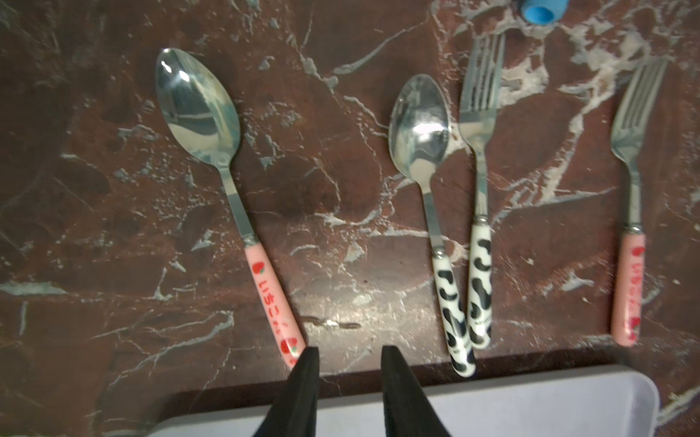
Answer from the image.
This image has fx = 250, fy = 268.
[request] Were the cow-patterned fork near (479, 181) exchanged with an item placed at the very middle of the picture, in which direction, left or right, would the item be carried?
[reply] Right.
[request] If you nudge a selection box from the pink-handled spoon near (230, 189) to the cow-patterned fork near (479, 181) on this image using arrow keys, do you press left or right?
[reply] Right.
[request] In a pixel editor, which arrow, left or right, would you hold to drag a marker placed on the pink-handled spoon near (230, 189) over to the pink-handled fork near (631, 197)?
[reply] Right.
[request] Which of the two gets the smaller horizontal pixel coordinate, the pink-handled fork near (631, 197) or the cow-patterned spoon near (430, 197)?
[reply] The cow-patterned spoon.
